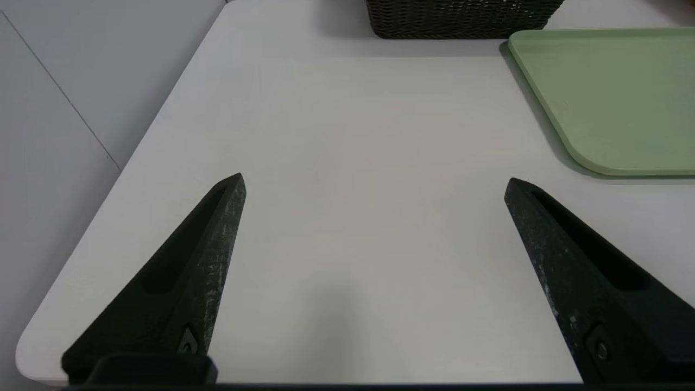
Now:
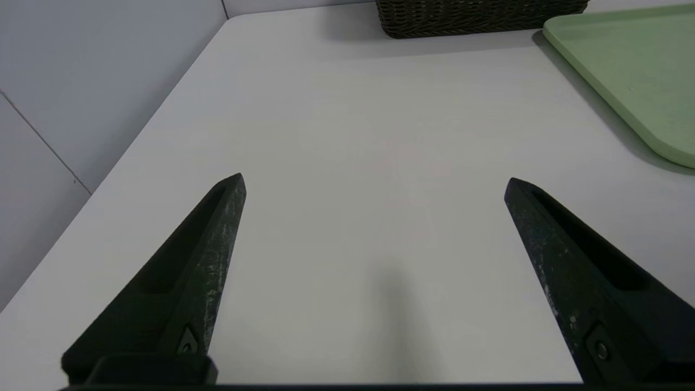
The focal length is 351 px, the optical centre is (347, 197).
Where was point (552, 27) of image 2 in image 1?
[515, 40]
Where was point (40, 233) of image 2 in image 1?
[85, 202]
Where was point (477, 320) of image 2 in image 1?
[428, 276]
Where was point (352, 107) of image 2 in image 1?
[343, 104]
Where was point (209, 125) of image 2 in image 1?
[219, 113]
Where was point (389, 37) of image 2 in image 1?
[377, 36]
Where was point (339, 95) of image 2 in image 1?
[331, 92]
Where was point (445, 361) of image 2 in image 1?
[404, 303]
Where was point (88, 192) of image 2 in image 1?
[118, 169]
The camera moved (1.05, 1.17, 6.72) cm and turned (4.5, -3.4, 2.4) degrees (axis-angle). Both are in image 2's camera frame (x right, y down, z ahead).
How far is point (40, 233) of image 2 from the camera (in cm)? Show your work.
In image 1: (85, 202)
Lens distortion: small
Without the rotation = (85, 202) rotated by (-4.5, 3.4, -2.4) degrees = (116, 239)
Shift in x = 116 − 40 = 76 px
Pixels from centre = 116 − 347 = -231 px
Depth = (focal length × move right − pixels from centre × move ahead) / shift = (351 × 1.05 − (-231) × 6.72) / 76 = (368.55 − (-1552.32)) / 76 = 1920.87 / 76 = 25.3 cm
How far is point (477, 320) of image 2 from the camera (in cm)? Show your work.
In image 1: (428, 276)
Lens distortion: small
Without the rotation = (428, 276) rotated by (-4.5, 3.4, -2.4) degrees = (456, 303)
Shift in x = 456 − 477 = -21 px
Pixels from centre = 456 − 347 = 109 px
Depth = (focal length × move right − pixels from centre × move ahead) / shift = (351 × 1.05 − 109 × 6.72) / (-21) = (368.55 − 732.48) / (-21) = -363.93 / (-21) = 17.3 cm
